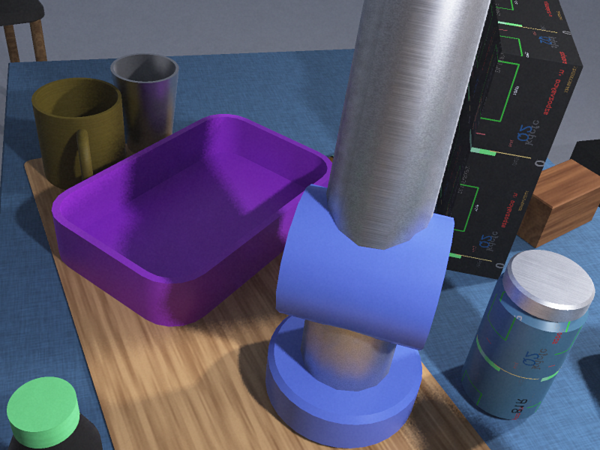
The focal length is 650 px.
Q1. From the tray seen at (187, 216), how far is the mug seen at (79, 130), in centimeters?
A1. 12.3cm

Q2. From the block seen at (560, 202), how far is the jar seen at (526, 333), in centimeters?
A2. 23.4cm

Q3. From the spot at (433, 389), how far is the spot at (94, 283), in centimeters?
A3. 28.3cm

